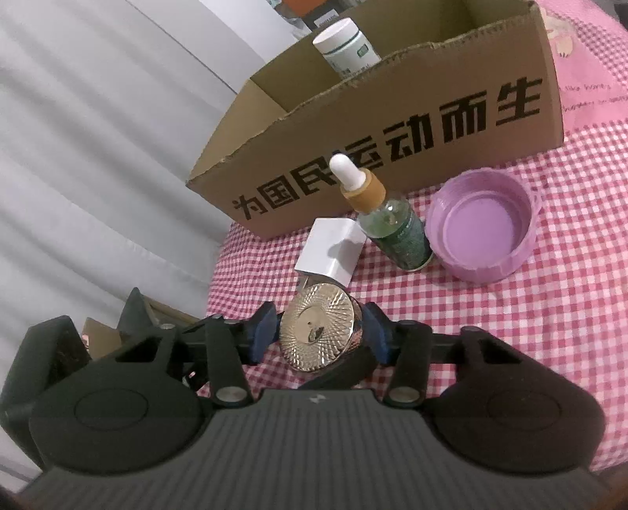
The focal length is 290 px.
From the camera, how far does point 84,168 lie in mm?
828

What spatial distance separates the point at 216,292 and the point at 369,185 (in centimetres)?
25.5

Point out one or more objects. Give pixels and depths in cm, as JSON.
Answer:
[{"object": "purple cap", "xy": [483, 223], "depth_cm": 17.1}, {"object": "white charger", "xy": [332, 250], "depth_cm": 21.5}, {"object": "curtain", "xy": [98, 156], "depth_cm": 87.4}, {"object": "gold lid", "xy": [316, 334], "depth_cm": 14.6}, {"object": "dropper bottle", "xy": [397, 231], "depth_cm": 16.0}]

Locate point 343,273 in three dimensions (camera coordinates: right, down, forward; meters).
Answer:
(0.019, 0.025, 0.214)

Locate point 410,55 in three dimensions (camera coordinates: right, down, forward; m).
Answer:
(0.049, -0.096, 0.127)

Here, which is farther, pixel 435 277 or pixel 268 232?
pixel 268 232

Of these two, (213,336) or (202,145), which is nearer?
(213,336)

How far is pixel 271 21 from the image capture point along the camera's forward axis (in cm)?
133.1

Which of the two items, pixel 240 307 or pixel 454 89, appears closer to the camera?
pixel 454 89

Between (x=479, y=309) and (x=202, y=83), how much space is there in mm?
1545

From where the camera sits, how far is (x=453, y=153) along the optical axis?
183mm

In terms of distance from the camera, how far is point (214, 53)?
1.206 m

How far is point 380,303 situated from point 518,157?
0.485 feet

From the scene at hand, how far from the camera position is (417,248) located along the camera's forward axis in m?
0.175

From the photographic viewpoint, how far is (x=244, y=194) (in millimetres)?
255

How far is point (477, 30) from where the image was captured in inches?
4.08

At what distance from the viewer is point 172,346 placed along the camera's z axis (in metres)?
0.072

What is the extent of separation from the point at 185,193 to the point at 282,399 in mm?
1272
